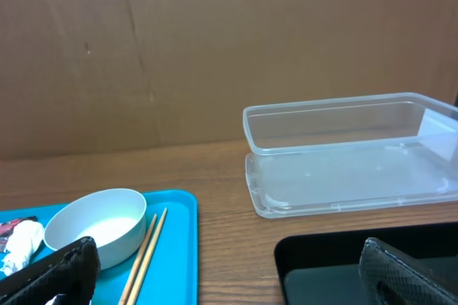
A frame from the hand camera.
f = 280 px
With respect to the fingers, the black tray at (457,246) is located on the right.
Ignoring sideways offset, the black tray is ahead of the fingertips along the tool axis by 156mm.
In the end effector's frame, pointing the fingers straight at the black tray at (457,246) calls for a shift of 248mm to the right and 146mm down.
